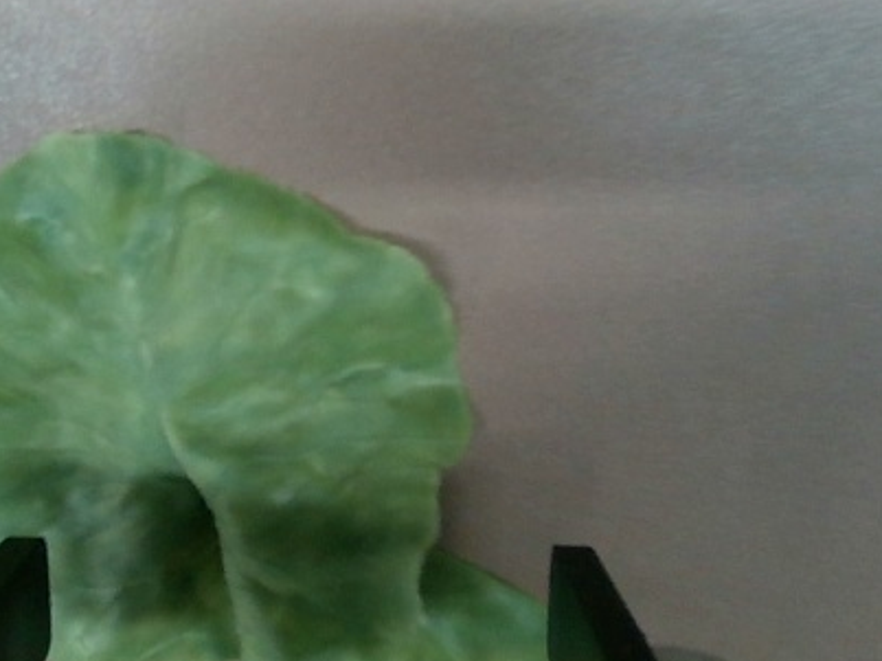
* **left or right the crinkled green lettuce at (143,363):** Left
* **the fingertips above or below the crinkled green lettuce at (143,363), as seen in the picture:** Below
